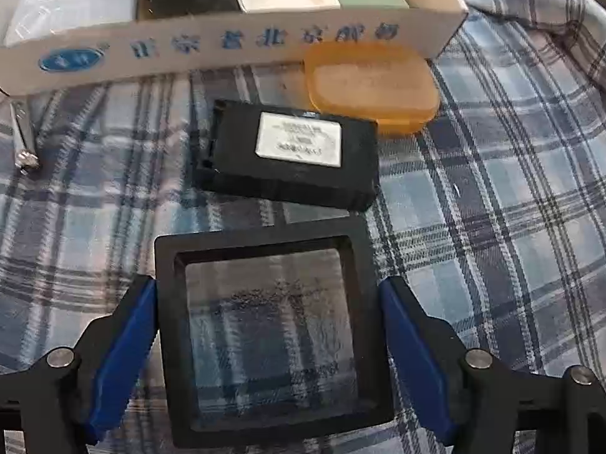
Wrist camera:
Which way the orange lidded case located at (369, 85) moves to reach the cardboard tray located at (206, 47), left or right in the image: left.
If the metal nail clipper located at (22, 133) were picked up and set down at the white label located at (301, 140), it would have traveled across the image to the right.
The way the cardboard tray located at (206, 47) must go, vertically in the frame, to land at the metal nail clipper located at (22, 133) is down.
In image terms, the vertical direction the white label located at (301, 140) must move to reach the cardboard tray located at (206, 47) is up.
